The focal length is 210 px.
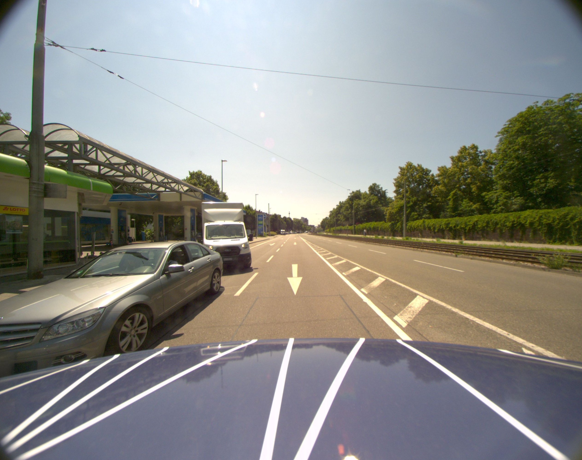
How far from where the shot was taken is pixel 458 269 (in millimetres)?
8718

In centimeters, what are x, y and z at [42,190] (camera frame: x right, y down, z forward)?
(-852, -135, 725)

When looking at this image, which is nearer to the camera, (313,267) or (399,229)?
(313,267)

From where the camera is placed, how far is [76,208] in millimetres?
9467

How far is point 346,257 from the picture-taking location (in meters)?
12.6

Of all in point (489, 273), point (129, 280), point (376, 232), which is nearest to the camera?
point (129, 280)

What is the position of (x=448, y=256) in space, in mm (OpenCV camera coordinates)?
(9213, 1560, 12166)

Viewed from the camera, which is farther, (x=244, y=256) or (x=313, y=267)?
(x=313, y=267)

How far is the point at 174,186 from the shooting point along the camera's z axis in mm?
19561

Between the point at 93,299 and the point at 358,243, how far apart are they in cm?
2723

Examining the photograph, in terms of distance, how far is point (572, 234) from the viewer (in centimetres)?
1576

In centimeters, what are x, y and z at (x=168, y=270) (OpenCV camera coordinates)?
(-241, 80, 411)

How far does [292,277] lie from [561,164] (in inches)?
1170

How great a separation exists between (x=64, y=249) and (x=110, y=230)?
14546mm

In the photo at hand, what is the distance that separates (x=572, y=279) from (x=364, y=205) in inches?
2439

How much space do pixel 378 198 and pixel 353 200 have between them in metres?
9.99

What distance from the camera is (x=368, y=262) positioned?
10525 mm

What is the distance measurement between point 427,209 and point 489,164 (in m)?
11.4

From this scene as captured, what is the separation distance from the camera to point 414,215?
3792 cm

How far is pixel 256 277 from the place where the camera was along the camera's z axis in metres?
7.88

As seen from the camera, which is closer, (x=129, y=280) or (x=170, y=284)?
(x=170, y=284)

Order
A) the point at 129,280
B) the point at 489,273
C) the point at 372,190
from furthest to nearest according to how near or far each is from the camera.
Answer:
the point at 372,190 > the point at 489,273 > the point at 129,280

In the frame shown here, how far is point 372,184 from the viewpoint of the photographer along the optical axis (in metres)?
74.2
